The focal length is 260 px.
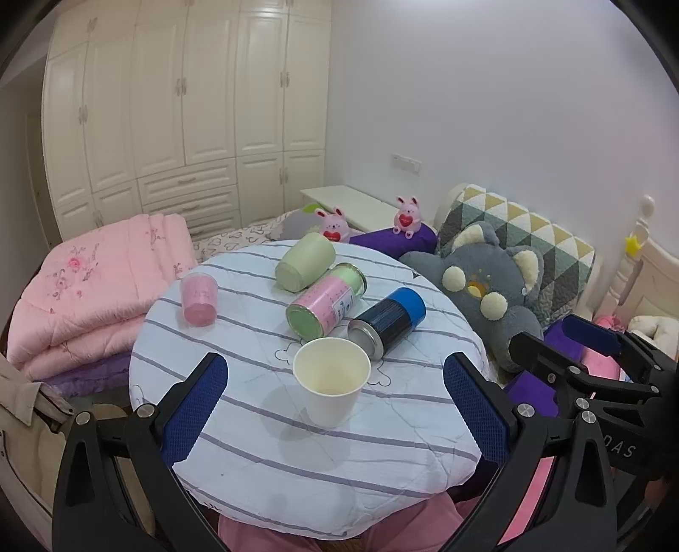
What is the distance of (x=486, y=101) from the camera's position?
860 millimetres

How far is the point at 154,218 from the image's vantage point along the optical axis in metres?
1.256

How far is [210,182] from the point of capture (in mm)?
1753

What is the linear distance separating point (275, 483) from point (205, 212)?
203.4 cm

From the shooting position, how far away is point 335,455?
9.03 inches

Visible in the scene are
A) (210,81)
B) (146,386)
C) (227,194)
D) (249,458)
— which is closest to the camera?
(249,458)

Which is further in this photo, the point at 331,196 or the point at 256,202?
the point at 256,202

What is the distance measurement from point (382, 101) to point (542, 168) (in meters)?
1.096

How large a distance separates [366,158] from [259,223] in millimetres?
1043

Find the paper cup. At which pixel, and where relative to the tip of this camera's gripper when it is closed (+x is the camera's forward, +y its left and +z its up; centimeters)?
(331, 381), offset (15.6, 0.2, -8.3)

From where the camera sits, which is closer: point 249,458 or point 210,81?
point 249,458

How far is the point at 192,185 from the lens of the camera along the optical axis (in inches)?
66.16

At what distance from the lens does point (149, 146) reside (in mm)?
1337

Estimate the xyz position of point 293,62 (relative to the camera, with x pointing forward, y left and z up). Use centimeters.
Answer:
(152.5, 31.8, 171.6)

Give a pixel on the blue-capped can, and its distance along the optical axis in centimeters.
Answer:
(388, 324), 33.1 centimeters

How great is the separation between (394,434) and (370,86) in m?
1.911

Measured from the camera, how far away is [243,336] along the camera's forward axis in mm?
372

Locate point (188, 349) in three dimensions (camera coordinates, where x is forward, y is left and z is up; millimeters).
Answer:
(337, 216, -104)

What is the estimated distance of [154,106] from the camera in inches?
47.31
